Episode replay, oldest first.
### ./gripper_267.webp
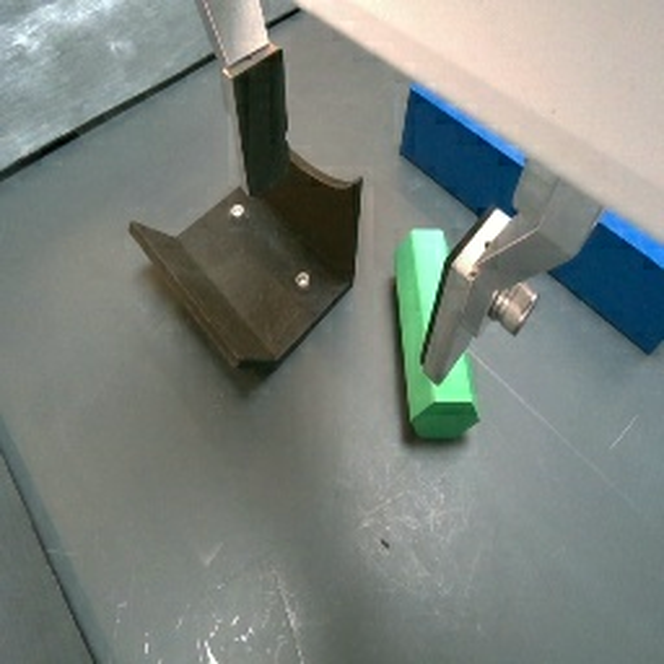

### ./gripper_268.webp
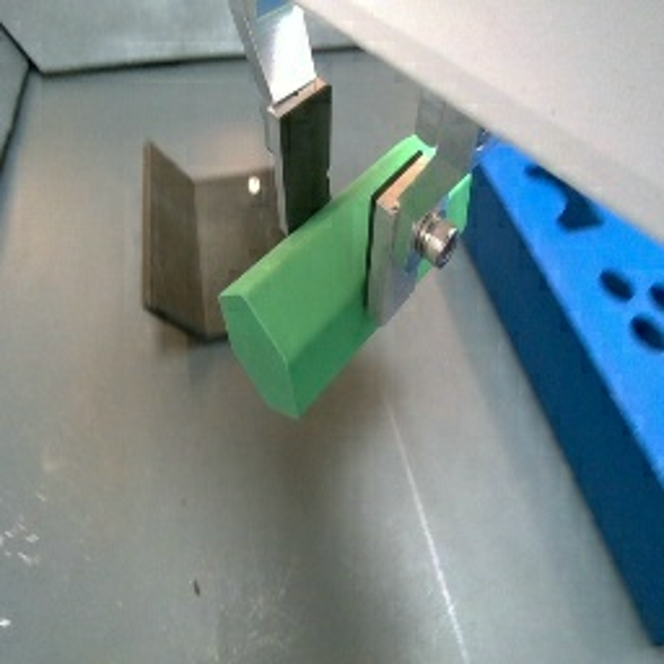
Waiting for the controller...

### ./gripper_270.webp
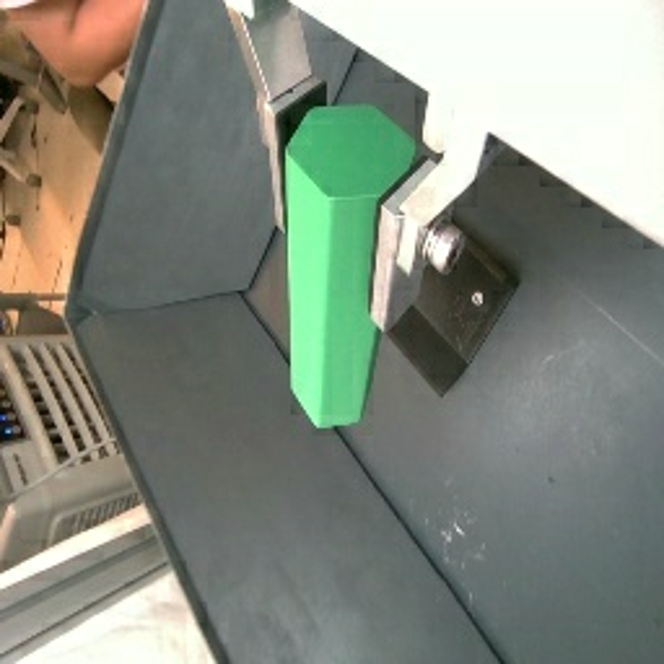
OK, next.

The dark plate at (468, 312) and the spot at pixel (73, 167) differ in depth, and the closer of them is the dark plate at (468, 312).
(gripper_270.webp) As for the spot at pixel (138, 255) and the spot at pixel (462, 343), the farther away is the spot at pixel (138, 255).
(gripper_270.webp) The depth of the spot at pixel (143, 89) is 47.2 cm.
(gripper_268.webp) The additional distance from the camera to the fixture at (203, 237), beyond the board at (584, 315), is 7.6 cm.
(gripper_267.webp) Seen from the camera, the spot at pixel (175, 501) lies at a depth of 23.3 cm.
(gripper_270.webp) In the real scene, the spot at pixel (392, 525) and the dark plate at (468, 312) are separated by 19.0 cm, point to point.
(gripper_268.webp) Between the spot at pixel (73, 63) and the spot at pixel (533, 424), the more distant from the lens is the spot at pixel (73, 63).
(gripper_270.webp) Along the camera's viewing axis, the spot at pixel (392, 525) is 44.1 cm out.
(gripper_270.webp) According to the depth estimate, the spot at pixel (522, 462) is 38.3 cm from the camera.
